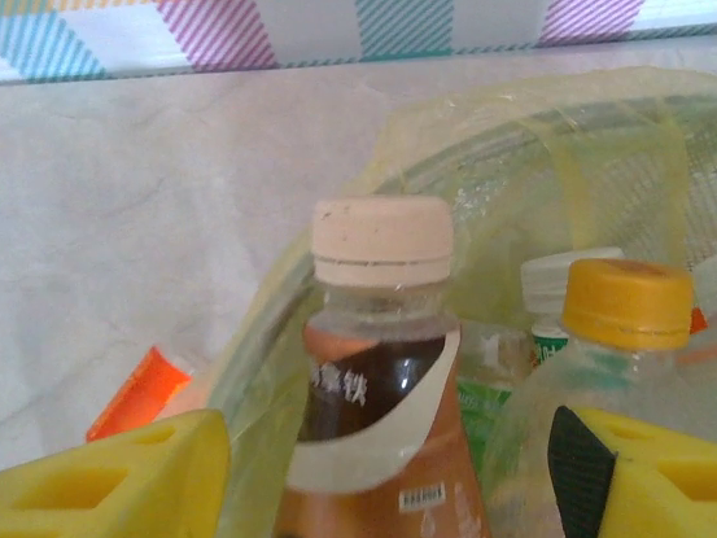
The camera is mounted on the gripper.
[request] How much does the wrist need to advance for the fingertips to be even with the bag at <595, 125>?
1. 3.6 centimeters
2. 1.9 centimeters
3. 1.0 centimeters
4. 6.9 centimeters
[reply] 4
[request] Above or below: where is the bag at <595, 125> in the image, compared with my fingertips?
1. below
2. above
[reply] 2
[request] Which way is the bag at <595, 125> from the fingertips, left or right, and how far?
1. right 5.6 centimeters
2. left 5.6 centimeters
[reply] 1
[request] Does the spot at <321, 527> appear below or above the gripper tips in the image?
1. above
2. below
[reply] 2
